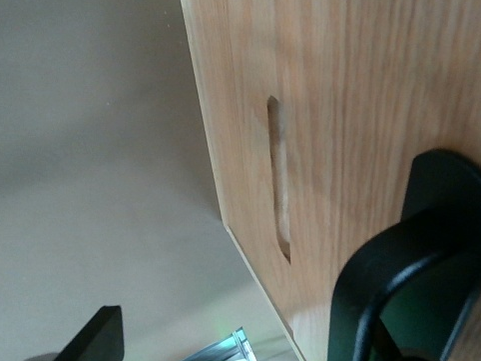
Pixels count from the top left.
the black metal-looking handle near (431, 261) up/down from approach axis (gripper frame): up: 3.8 centimeters
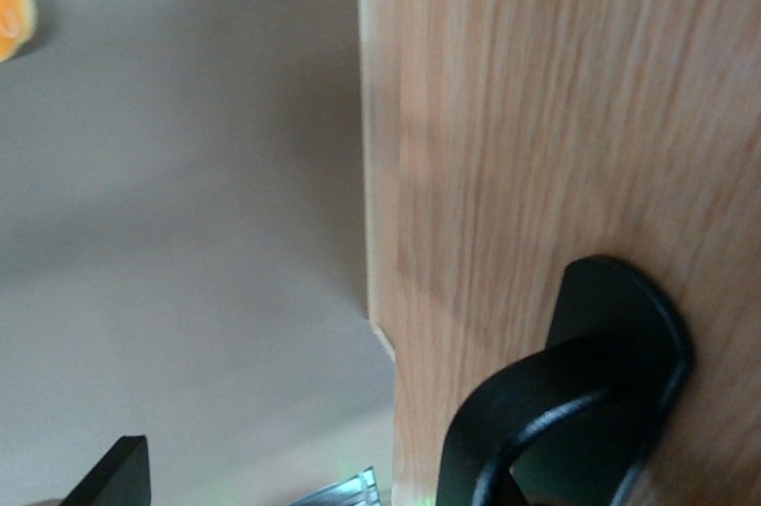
the black metal-looking handle near (596, 396) up/down from approach axis (gripper frame): up: 2.9 centimeters
